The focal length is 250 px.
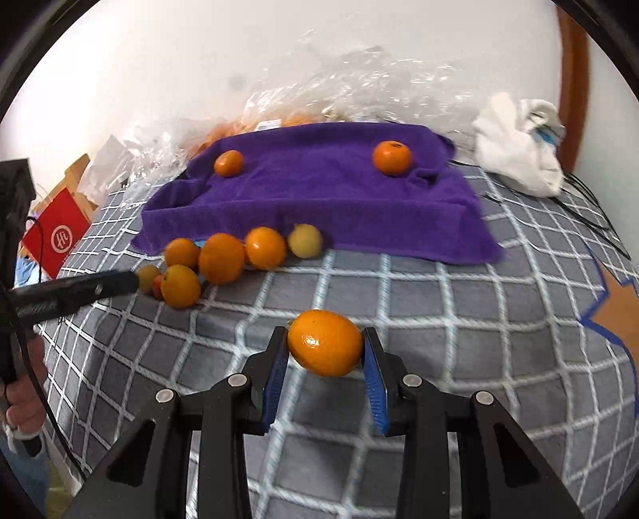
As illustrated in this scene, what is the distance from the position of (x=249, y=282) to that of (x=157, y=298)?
0.087 m

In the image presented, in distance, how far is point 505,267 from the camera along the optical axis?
0.506 feet

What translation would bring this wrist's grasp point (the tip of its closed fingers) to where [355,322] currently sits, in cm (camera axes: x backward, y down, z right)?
(-1.9, -0.6, 1.8)

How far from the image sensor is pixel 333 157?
0.297m

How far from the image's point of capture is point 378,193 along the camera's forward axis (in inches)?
9.06

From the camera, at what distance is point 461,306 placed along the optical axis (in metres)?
0.142

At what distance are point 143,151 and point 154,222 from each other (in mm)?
300

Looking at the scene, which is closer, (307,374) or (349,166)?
(307,374)

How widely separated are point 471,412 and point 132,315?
0.802ft

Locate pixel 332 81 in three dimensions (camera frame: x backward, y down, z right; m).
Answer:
(-0.352, -0.348, 0.016)

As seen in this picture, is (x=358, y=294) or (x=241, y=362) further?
(x=358, y=294)

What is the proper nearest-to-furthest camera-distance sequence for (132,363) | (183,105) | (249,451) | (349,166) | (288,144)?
(249,451) → (132,363) → (349,166) → (288,144) → (183,105)

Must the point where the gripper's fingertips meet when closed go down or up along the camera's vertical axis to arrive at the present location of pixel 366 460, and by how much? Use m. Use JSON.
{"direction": "down", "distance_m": 0.055}

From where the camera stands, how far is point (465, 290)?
5.84 inches

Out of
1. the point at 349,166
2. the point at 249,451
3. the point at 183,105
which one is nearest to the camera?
the point at 249,451

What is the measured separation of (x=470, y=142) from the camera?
1.006ft

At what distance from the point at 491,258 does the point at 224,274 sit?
204mm

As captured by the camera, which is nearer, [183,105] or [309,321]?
[309,321]

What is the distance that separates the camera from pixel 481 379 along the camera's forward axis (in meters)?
0.110

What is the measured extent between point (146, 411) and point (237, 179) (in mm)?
295

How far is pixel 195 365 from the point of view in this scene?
140 millimetres

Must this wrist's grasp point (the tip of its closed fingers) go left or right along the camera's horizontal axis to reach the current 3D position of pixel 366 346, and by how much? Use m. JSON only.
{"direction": "right", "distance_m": 0.018}

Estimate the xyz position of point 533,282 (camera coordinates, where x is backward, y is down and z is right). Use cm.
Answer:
(-13.8, 0.8, 16.1)

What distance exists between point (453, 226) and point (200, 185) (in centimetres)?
29.4

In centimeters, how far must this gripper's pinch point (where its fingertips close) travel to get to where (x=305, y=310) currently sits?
3.5

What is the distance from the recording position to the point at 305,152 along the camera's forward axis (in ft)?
1.047

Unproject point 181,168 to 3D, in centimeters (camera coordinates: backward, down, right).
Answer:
(-35.6, -18.3, -25.3)
